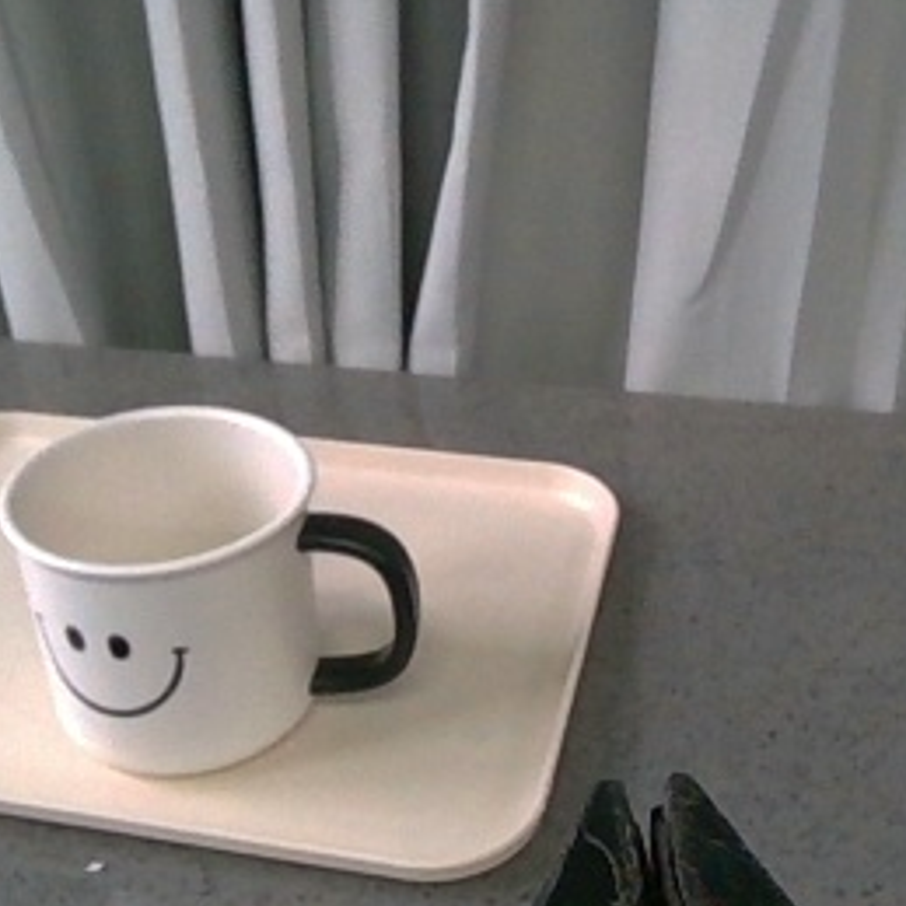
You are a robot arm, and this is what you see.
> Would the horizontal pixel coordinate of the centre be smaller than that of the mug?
no
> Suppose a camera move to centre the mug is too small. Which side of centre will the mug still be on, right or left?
left
